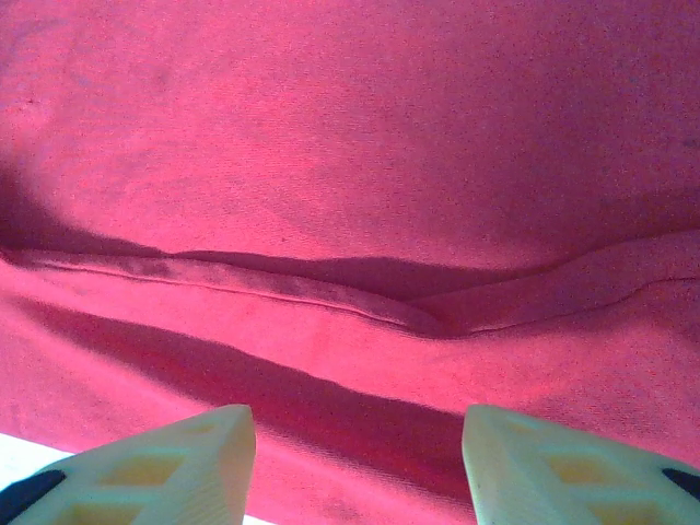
Distance of the surface at (235,197) from the lens? Don't use digits. seventeen centimetres
how far is it the surface at (644,492) to the hem ridge at (328,295)
Don't use digits. eleven centimetres
If I'm looking through this camera, how far away is the surface at (444,389)? Don't use digits. fourteen centimetres
From the camera, how far is the hem ridge at (328,295)? Don't use digits. sixteen centimetres
Tell me the distance between the camera and the surface at (299,119). Don't use digits. sixteen centimetres
Give me the range from the camera to the surface at (656,128). Don't use digits. twelve centimetres
